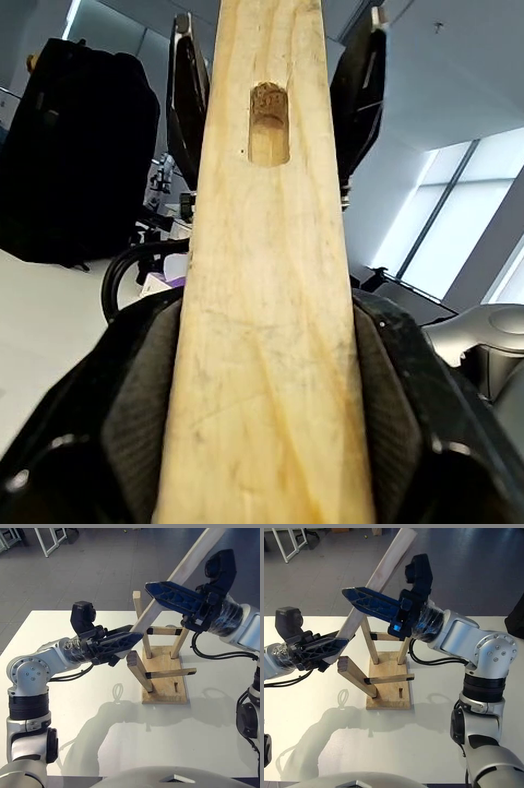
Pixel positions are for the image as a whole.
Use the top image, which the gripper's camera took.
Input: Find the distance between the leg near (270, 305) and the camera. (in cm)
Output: 7.6 centimeters
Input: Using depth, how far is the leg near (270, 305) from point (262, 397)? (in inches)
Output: 0.8 inches
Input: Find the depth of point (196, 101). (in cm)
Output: 11.3 centimeters
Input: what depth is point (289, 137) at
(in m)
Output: 0.099 meters
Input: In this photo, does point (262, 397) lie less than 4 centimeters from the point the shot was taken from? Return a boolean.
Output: false
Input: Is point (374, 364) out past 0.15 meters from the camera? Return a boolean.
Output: false
